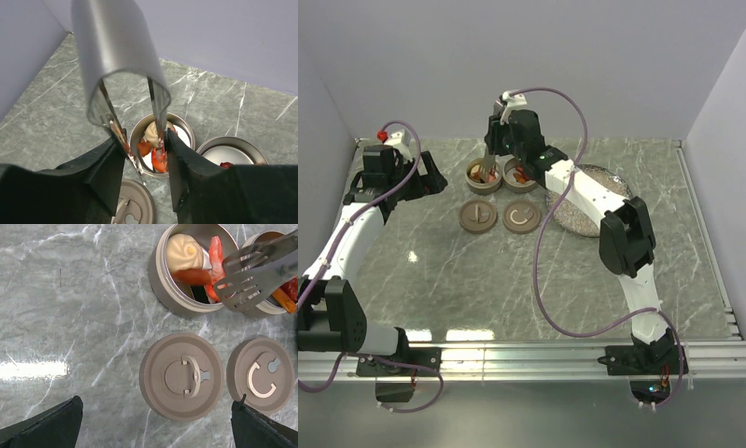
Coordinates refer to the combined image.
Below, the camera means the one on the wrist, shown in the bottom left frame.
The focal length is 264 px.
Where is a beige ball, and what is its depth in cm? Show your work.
Location: (184, 250)
Opposite edges: (181, 234), (186, 269)
Size in the image = √((186 − 181)² + (269 − 234)²) = 35 px
Physical size ≈ 4.5 cm
Depth = focal length × physical size / size in the image = 264 × 4.5 / 35 = 33.9 cm
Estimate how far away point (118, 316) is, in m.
0.330
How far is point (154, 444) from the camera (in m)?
0.340
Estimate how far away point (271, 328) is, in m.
0.421
